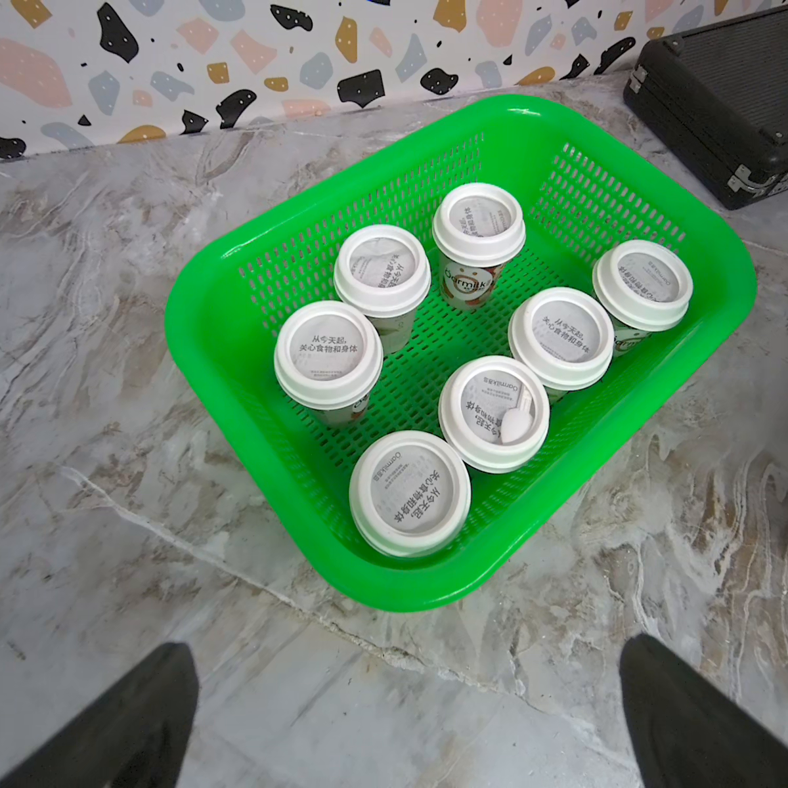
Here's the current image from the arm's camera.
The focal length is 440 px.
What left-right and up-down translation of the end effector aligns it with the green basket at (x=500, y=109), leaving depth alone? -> I'd say 8.2cm to the right and 13.3cm up.
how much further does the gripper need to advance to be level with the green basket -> About 38.8cm.
